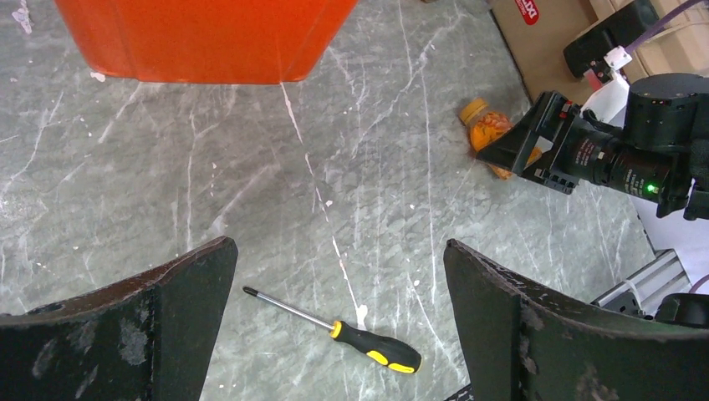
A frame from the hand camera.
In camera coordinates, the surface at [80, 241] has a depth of 306 mm.
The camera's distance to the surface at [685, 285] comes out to 670 mm.
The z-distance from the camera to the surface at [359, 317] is 393 mm.
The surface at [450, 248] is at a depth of 141 mm.
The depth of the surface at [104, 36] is 296 mm.
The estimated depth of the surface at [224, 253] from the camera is 136 mm.
